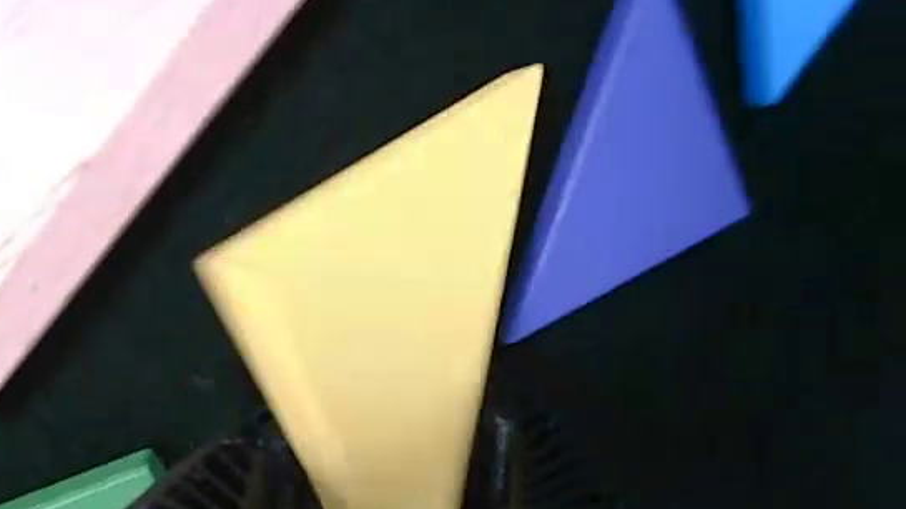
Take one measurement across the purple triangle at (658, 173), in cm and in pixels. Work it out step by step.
Real size ≈ 3.7 cm
Edge pixels: (564, 140), (749, 206)
Size in pixels = √((749 - 564)² + (206 - 140)²) = 196 px
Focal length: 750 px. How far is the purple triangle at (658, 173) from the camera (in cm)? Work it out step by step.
Depth = focal length · real size / size in pixels = 750 · 3.7 / 196 = 14.2 cm
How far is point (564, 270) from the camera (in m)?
0.138
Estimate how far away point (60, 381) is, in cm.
13.8
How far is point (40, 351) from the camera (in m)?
0.136
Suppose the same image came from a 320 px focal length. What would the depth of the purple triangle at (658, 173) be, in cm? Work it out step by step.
Depth = focal length · real size / size in pixels = 320 · 3.7 / 196 = 6.0 cm
